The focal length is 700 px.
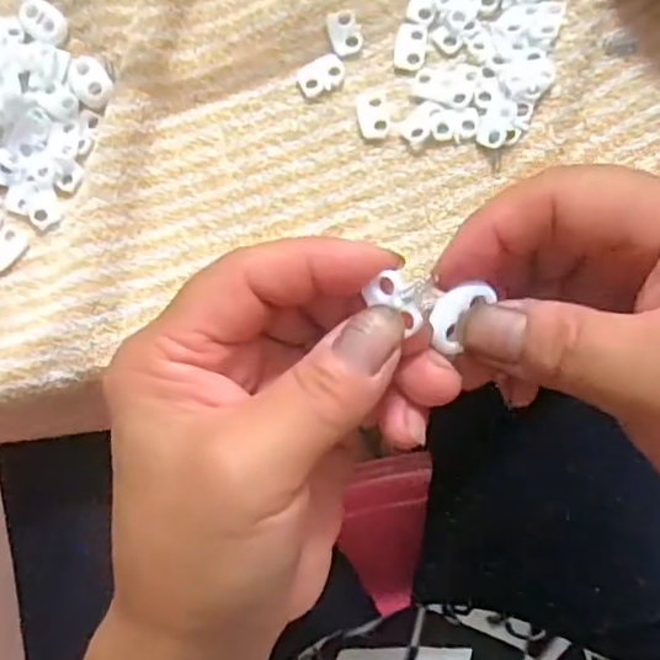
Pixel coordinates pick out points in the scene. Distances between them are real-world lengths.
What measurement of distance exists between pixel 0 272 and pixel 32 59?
88 millimetres

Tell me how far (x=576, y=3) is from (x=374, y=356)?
18.7 cm

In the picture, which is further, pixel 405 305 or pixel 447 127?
pixel 447 127

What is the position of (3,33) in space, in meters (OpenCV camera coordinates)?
(-0.137, -0.124, 0.294)

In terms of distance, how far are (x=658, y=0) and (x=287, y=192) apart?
0.549ft

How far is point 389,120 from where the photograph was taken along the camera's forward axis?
0.281 m

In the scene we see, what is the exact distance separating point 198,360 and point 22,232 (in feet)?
0.488

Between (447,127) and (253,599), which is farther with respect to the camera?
(447,127)

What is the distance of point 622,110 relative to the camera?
27.9cm

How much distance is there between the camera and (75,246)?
279 mm

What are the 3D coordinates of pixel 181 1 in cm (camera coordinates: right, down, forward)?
(-6.1, -13.5, 29.1)

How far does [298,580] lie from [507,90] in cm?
19.9

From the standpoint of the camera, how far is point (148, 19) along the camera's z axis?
0.927 feet

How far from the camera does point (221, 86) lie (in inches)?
11.49

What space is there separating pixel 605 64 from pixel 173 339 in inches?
8.25

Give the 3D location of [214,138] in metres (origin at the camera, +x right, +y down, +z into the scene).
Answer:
(-0.047, -0.078, 0.288)

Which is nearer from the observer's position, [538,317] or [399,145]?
[538,317]

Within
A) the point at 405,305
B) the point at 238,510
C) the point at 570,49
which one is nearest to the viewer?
the point at 238,510

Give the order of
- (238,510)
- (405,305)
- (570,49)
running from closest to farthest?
(238,510) → (405,305) → (570,49)

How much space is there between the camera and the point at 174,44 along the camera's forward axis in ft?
0.953

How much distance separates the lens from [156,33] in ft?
0.931

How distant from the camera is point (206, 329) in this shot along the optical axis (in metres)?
0.182

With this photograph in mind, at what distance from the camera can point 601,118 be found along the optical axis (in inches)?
10.96
